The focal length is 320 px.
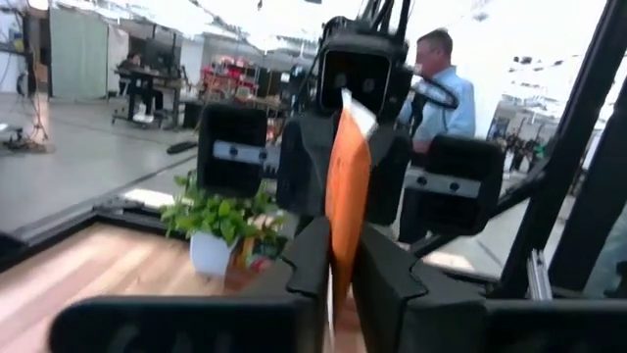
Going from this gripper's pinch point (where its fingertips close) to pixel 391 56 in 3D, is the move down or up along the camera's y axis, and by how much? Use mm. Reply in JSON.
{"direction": "up", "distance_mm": 97}

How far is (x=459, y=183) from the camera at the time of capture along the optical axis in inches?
7.79

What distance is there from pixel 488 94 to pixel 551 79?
2.345ft

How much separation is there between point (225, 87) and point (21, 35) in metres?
2.303

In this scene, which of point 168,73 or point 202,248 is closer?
point 202,248

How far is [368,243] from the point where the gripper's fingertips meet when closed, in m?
0.026

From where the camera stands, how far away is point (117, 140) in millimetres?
4397

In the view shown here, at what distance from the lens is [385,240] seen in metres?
0.086

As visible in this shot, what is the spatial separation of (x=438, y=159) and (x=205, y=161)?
150 millimetres

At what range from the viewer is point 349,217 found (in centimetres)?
7.9

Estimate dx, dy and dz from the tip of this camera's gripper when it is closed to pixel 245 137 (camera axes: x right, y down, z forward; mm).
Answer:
(-56, -46, 99)

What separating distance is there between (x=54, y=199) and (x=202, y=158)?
9.816 feet

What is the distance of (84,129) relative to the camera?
4587mm

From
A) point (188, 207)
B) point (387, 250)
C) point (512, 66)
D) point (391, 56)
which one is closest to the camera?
point (387, 250)

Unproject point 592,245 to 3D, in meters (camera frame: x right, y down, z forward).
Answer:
(1.588, 0.383, 1.800)

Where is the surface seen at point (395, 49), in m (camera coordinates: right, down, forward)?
(0.053, -0.085, 0.209)

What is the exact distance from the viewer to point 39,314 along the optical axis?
1.097ft

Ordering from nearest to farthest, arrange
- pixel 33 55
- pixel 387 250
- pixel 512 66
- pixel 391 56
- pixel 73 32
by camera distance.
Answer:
1. pixel 387 250
2. pixel 391 56
3. pixel 33 55
4. pixel 512 66
5. pixel 73 32

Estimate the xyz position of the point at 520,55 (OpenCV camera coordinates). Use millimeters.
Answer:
(2649, -1592, 4052)

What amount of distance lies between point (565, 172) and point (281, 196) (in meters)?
0.494

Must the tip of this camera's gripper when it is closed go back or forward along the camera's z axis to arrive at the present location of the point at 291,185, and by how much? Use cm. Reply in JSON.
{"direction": "forward", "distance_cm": 8.2}

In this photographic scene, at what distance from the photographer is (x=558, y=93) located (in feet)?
13.027

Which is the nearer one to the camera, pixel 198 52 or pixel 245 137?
pixel 245 137

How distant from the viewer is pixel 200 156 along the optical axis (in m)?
0.204

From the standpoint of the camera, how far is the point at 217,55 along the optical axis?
4794 mm

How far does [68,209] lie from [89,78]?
3.186m

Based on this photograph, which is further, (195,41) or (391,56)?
(195,41)
